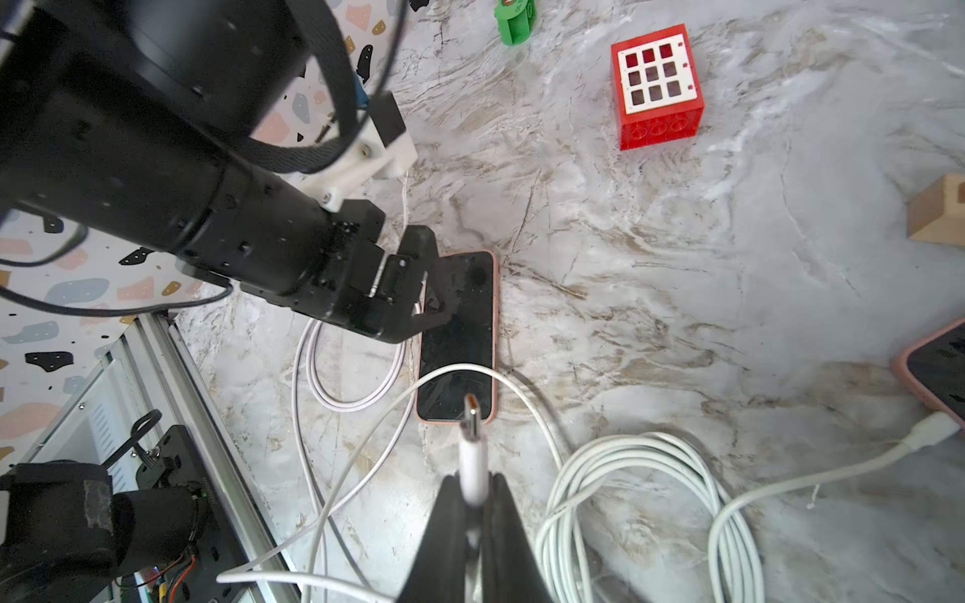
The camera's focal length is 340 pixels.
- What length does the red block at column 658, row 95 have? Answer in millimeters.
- 98 millimeters
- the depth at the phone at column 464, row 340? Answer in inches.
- 11.8 inches
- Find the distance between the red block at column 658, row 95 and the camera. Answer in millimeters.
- 292 millimeters
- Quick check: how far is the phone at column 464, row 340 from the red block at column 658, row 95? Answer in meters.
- 0.261 meters
